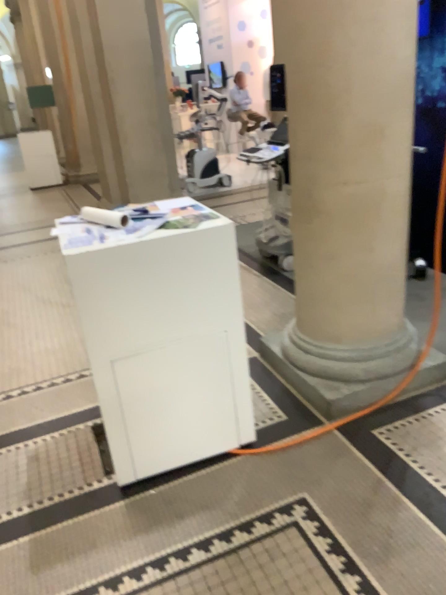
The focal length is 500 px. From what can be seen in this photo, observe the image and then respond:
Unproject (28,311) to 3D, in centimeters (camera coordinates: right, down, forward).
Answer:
(-151, 12, 386)

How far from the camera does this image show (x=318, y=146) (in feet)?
6.72

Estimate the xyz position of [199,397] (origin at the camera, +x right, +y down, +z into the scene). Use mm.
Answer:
(-96, 403, 1984)

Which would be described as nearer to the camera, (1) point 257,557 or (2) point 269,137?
(1) point 257,557

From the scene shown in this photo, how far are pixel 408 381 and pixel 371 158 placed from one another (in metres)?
1.09

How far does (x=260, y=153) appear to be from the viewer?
3.83m

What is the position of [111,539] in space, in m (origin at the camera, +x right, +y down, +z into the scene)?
(-0.40, 0.87, 1.79)

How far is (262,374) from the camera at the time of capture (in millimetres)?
2656

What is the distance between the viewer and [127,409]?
1.89 metres

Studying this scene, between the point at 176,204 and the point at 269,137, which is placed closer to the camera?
the point at 176,204

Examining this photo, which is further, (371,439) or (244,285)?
(244,285)

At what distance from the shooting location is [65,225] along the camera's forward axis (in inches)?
80.1

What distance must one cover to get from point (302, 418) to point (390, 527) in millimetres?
689

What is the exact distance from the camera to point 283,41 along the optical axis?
2.02 meters

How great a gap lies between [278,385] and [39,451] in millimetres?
1182

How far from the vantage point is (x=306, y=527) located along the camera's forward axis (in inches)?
68.6

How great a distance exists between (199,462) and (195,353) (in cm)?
51

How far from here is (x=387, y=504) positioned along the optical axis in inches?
70.9

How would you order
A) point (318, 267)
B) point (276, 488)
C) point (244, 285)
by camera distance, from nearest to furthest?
1. point (276, 488)
2. point (318, 267)
3. point (244, 285)

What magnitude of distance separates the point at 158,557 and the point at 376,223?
1.54 metres

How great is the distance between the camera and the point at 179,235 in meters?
1.73

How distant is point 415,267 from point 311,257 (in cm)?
172

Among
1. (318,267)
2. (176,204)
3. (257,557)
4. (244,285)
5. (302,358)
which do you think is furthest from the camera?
(244,285)
